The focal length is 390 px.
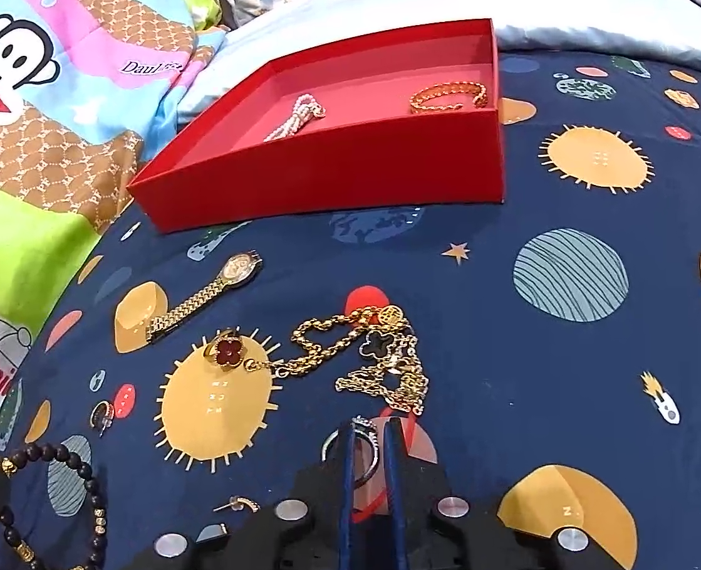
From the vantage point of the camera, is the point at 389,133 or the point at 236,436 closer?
the point at 236,436

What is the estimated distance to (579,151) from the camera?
7.48 inches

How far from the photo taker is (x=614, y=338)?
117 millimetres

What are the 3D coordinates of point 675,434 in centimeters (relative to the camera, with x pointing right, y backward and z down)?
(10.6, -8.6, 4.4)

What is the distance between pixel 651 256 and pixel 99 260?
0.394m

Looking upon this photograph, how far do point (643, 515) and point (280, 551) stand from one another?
0.340 ft

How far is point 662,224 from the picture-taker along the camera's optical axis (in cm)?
14.0

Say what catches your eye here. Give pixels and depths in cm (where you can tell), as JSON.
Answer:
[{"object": "silver ring", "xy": [364, 447]}, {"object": "gold watch", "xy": [207, 296], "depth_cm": 20.2}, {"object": "pearl bracelet", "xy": [295, 118]}, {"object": "gold bangle", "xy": [448, 96]}, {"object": "red clover ring", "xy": [226, 351]}, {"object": "red tray", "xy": [339, 177], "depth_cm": 19.1}]

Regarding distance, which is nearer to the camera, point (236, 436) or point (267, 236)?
point (236, 436)

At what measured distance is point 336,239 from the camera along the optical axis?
19.5 cm

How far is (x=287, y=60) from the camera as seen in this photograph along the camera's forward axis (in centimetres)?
37.1

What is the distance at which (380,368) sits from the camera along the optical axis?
5.58 inches

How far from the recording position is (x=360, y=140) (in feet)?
0.557

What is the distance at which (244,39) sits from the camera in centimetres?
67.7

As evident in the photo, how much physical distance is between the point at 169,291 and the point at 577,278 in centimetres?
21.6

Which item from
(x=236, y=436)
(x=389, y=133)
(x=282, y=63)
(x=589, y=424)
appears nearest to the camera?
(x=589, y=424)

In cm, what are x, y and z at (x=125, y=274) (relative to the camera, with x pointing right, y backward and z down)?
(-17.0, -25.9, -1.3)

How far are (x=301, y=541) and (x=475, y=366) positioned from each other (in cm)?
8.5
